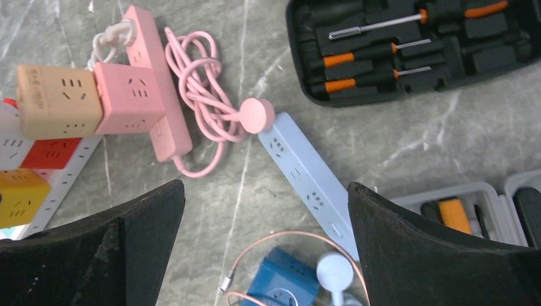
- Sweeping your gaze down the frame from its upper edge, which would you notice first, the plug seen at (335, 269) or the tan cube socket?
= the tan cube socket
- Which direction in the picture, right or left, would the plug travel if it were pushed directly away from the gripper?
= right
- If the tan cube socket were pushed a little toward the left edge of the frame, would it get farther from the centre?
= yes
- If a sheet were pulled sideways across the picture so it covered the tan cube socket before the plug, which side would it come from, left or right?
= left
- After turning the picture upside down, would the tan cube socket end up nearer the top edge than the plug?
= no
